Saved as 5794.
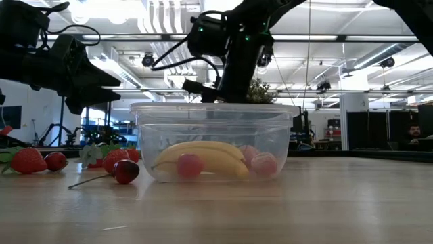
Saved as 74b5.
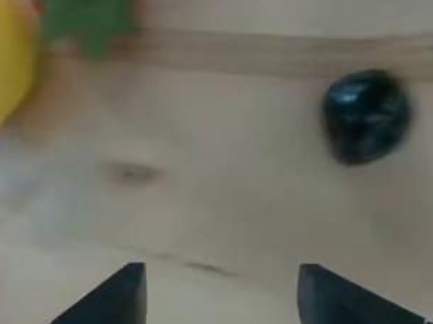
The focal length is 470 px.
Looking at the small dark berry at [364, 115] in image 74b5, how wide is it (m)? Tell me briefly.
0.02 m
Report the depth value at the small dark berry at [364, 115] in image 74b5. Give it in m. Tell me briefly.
Around 0.12 m.
